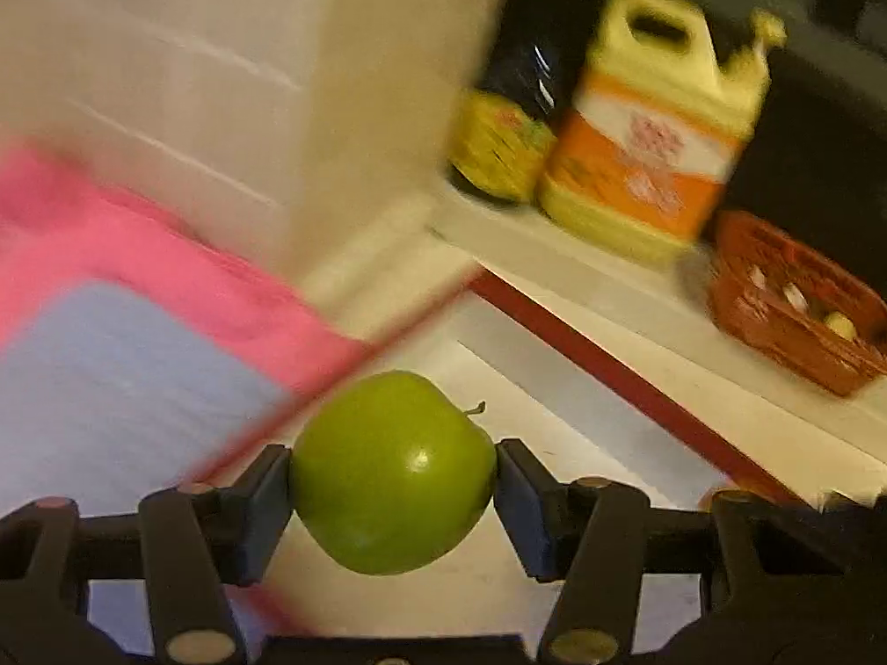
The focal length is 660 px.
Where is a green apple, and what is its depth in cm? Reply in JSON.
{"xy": [393, 472], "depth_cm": 12.8}
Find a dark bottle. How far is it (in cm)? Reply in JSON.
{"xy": [528, 72], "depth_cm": 51.3}
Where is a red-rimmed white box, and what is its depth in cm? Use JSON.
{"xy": [616, 379], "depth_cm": 35.3}
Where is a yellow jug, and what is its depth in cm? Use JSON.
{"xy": [662, 124], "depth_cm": 48.3}
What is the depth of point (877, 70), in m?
0.407
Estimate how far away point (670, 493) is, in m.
0.358
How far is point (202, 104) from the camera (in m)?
0.351
